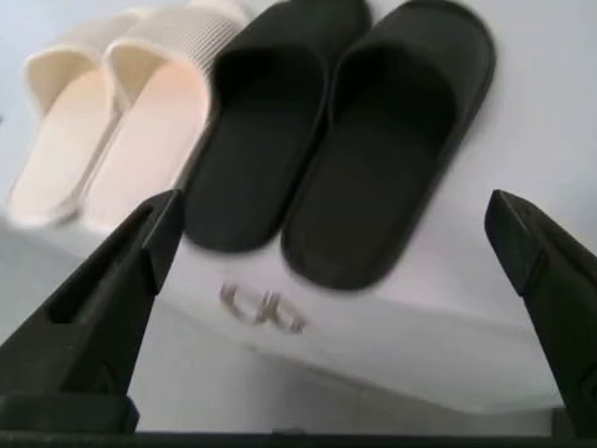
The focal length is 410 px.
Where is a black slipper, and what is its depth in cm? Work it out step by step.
Location: (384, 137)
Endpoints: (329, 112), (440, 173)
Span in pixels = √((440 − 329)² + (173 − 112)²) = 127 px
True span ≈ 9.5 cm
Distance from the camera = focal length × true span ÷ span in pixels = 410 × 9.5 ÷ 127 = 30.7 cm
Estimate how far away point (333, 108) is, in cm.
30.9
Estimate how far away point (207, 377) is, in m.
1.09
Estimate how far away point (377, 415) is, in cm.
96.9
